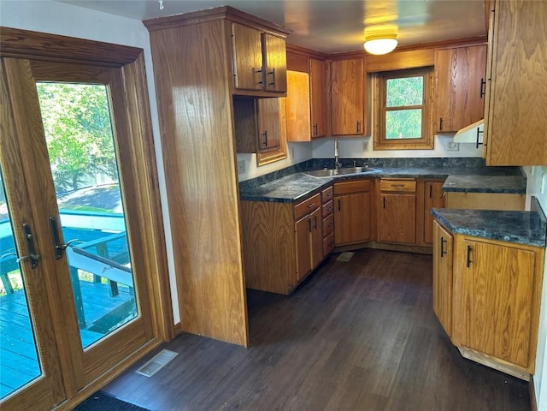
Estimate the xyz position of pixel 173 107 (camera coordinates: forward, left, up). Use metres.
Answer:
(2.68, 0.67, 0.66)

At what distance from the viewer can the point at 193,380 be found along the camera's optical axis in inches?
97.3

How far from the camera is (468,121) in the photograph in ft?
13.6

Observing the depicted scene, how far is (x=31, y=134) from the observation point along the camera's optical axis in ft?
6.81

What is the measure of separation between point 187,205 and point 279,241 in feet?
3.28

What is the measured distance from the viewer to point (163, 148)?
2783 millimetres

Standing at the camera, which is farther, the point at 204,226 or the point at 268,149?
the point at 268,149

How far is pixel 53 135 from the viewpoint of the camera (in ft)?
7.23

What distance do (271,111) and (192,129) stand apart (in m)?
1.10

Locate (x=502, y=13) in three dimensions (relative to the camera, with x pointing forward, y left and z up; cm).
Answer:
(184, -106, 88)

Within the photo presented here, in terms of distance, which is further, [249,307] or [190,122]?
[249,307]

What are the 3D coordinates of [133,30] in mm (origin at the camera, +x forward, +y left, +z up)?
(2533, 885, 1107)

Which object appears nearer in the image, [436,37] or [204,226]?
[204,226]

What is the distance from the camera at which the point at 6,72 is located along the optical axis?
1944 mm

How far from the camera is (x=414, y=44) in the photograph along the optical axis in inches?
165

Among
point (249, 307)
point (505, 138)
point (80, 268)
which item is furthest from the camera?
point (249, 307)

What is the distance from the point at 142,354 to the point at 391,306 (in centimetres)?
195

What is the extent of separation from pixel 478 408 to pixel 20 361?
2.42 meters

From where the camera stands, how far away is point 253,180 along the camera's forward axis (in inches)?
153

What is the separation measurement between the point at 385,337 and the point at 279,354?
772mm

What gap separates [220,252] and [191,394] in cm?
89

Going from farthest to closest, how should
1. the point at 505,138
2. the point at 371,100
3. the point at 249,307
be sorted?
the point at 371,100
the point at 249,307
the point at 505,138

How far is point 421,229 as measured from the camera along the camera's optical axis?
172 inches
